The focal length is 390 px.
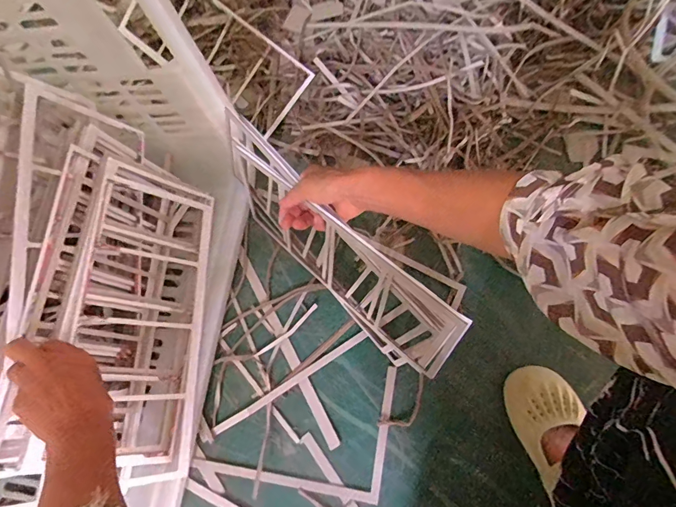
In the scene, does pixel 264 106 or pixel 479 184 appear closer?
pixel 479 184

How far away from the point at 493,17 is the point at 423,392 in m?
0.64

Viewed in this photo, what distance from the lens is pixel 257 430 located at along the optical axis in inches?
22.03

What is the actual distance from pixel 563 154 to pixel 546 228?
0.55 metres

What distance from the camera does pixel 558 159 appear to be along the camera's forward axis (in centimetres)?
72.3

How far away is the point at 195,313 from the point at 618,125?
82.8cm

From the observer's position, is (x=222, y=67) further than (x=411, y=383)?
Yes

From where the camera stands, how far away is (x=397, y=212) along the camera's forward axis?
1.330 feet

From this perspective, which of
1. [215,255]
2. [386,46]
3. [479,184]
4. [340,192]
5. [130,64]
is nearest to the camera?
[479,184]

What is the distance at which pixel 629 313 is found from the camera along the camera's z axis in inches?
8.83

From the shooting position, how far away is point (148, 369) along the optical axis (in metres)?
0.55

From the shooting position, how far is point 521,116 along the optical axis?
0.73 m

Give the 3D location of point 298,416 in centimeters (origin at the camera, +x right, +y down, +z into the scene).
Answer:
(-5.7, 23.5, 56.4)

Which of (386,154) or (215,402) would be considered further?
(386,154)

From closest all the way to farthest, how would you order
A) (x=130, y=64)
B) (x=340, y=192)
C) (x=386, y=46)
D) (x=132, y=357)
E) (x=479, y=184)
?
(x=479, y=184)
(x=340, y=192)
(x=130, y=64)
(x=132, y=357)
(x=386, y=46)

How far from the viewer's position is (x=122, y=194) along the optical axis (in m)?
0.57

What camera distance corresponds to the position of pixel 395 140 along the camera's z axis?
69.2 centimetres

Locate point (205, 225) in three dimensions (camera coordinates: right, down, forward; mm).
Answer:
(-212, -45, 624)

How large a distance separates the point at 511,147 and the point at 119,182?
673 mm

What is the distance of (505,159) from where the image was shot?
70.3 centimetres

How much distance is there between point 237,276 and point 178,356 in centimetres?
15.3

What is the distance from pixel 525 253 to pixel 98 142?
22.40 inches

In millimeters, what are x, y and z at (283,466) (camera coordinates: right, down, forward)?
(-76, 298, 544)
